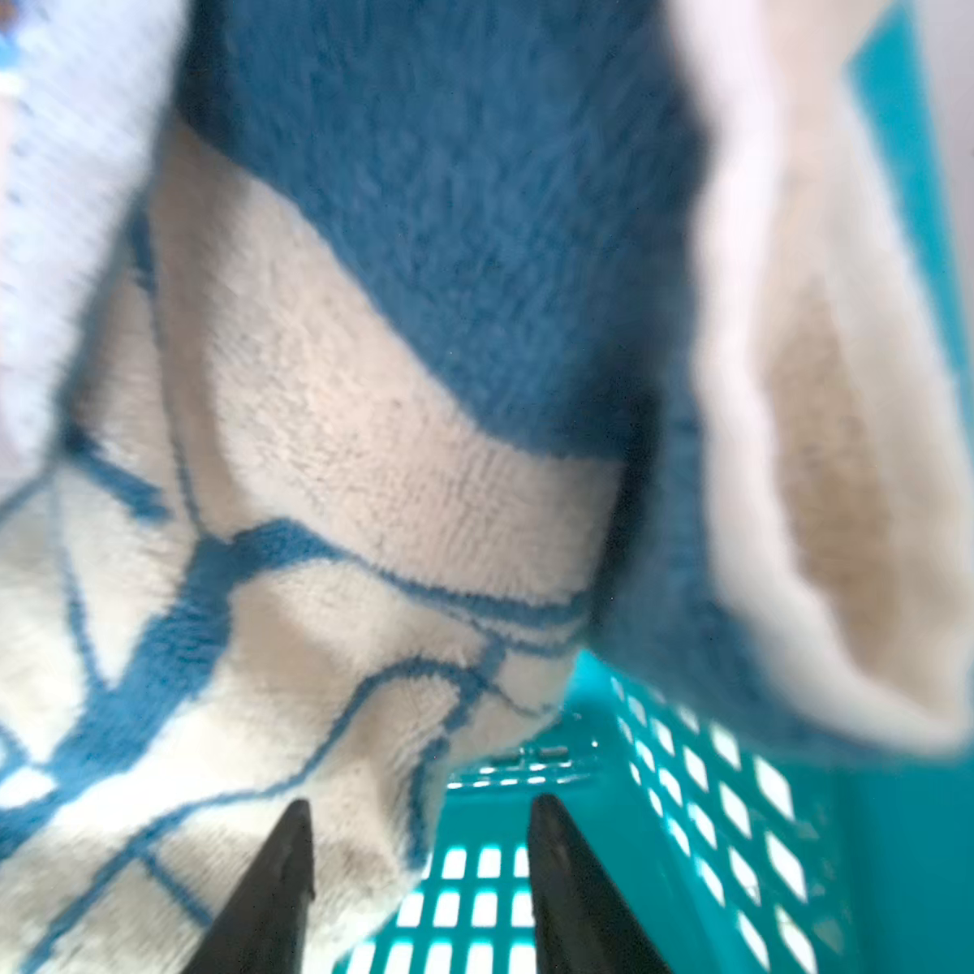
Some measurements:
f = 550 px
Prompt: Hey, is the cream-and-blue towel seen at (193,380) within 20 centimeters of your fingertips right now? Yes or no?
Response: yes

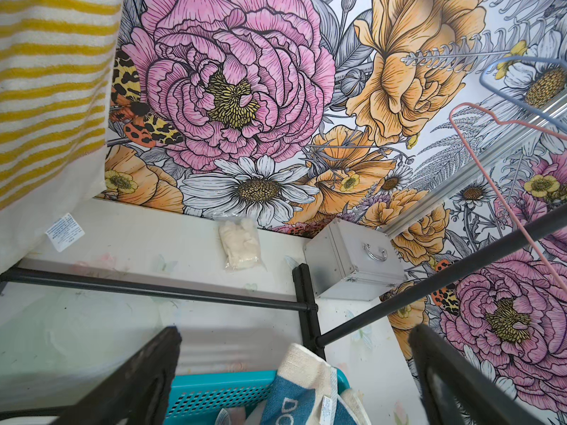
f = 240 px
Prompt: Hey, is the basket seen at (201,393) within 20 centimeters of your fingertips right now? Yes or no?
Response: no

